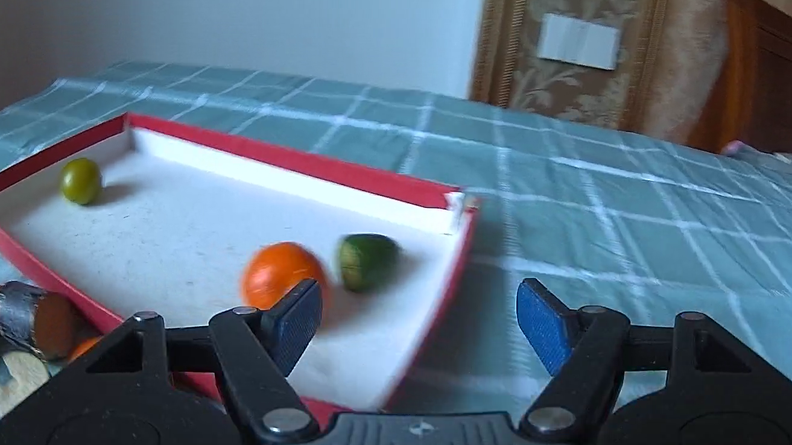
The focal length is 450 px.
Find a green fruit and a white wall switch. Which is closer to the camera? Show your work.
Green fruit: at (365, 257), depth: about 23.9 cm
White wall switch: at (570, 40), depth: about 83.5 cm
Depths: 23.9 < 83.5
Closer to the camera: green fruit
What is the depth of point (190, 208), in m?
0.292
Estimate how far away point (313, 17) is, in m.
0.822
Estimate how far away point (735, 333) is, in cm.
24.4
